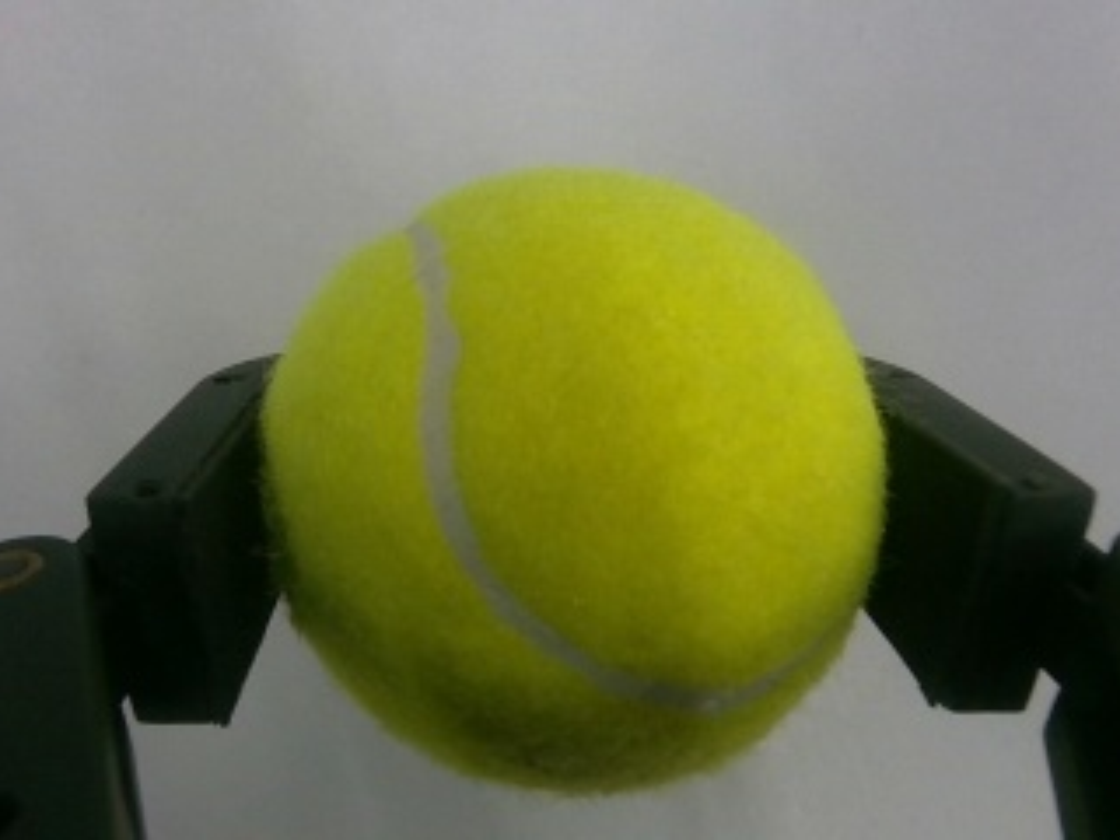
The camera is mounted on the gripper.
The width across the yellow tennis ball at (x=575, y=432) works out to 63 mm.
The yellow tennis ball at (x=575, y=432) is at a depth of 68 mm.
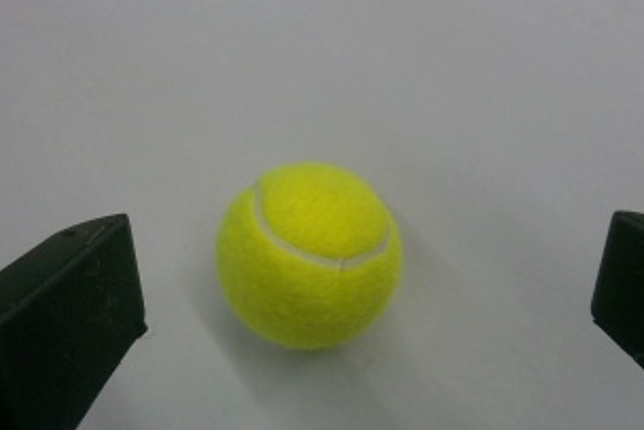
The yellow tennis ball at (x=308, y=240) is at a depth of 140 mm.
